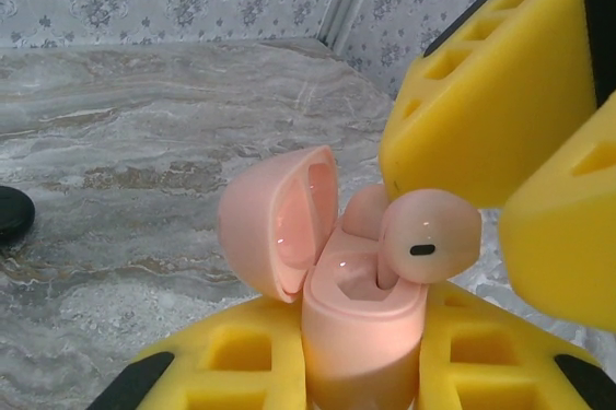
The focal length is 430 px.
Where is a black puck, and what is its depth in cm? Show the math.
Position in the image: (18, 210)
Edges: (17, 190), (17, 239)
Span in pixels = 239 - 190 = 49 px
True span ≈ 3.5 cm
Distance = focal length · true span / span in pixels = 430 · 3.5 / 49 = 30.7 cm
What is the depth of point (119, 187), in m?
0.37
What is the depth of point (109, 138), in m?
0.41
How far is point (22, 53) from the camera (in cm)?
44.7
